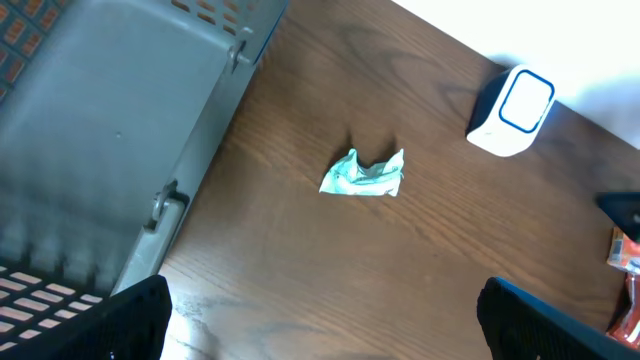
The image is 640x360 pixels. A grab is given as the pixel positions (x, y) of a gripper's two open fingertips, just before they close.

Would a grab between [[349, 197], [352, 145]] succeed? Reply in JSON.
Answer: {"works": true}

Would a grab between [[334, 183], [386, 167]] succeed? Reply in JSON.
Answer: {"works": false, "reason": "too_narrow"}

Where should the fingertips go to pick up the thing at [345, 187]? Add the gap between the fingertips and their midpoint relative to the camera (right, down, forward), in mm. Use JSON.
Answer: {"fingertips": [[345, 150], [376, 199]], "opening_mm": 90, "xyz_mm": [61, -8, 506]}

